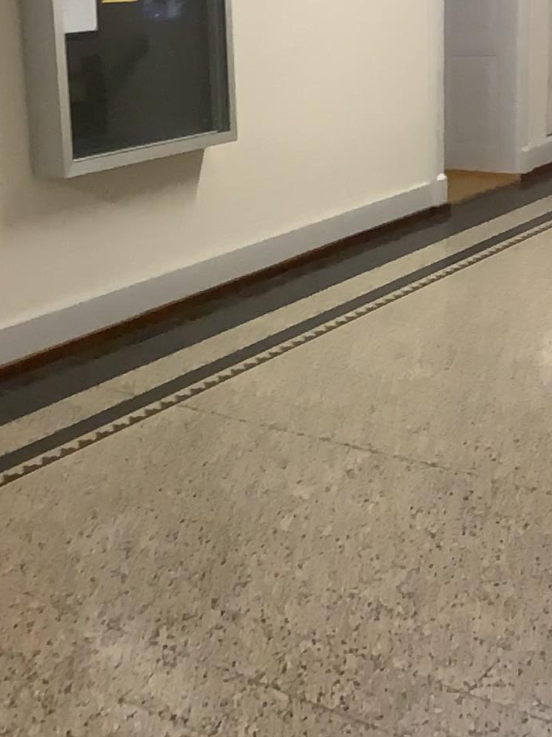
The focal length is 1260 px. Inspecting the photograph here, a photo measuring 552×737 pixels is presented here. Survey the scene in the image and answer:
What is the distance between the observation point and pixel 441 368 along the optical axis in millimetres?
4666

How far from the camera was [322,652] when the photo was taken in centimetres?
288

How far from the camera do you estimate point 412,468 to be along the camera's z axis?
3.82 m

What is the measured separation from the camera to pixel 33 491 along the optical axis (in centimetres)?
372

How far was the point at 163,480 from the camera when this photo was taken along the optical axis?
12.4ft

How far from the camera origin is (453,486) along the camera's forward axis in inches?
145

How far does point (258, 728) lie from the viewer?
2613mm

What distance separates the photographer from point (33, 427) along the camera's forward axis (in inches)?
165
